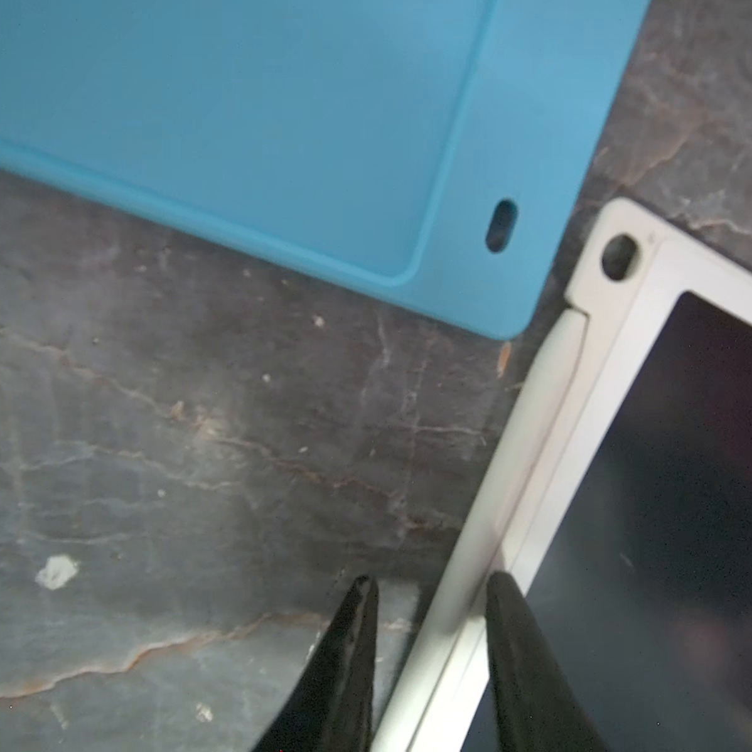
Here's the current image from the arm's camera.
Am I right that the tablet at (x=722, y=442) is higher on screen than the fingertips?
Yes.
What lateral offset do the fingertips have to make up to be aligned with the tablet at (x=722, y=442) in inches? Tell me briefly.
Close to 2.6 in right.
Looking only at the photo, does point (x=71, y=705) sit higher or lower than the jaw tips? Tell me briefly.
Point (x=71, y=705) is lower in the photo.
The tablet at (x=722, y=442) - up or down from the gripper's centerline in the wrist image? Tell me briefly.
Move the hand up.
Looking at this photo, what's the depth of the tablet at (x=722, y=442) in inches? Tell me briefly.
That's 3.7 in.
